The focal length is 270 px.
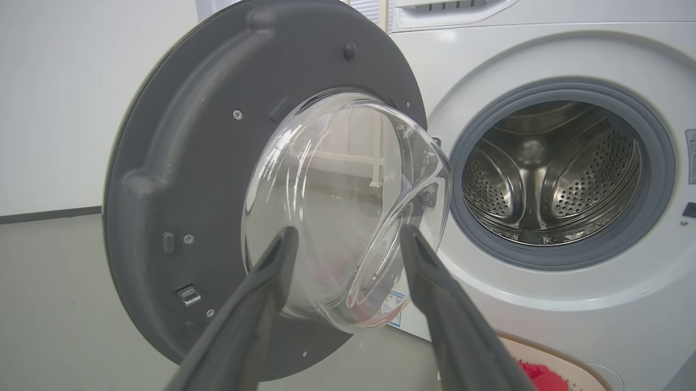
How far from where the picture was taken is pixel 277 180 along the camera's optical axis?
23.2cm

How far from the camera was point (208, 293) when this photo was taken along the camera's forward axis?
0.693ft

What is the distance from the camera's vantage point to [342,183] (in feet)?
0.83

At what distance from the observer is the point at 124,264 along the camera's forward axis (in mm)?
165

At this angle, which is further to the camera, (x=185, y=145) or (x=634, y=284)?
(x=634, y=284)

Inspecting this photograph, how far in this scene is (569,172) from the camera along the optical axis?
2.248ft

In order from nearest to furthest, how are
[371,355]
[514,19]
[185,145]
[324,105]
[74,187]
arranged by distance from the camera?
[185,145] < [324,105] < [514,19] < [371,355] < [74,187]

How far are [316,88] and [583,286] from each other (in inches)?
22.56

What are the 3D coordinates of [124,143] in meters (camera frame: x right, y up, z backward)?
(-0.148, 0.031, -0.172)

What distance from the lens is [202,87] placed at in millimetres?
185

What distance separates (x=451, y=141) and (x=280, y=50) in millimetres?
378

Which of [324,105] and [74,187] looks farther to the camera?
[74,187]

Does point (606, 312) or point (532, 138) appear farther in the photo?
point (532, 138)

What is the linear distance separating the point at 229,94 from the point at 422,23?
0.40m

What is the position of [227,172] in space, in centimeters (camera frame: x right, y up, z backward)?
(-9.4, 1.3, -20.7)

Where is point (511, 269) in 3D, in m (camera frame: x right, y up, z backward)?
(0.326, -0.160, -0.522)

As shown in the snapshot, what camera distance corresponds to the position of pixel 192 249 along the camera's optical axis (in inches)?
7.70

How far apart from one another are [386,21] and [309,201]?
1.337 ft

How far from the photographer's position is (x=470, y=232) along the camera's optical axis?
537 mm

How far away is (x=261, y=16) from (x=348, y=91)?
0.11 metres

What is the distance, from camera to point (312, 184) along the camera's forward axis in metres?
0.24

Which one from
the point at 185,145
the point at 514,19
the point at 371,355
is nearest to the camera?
the point at 185,145
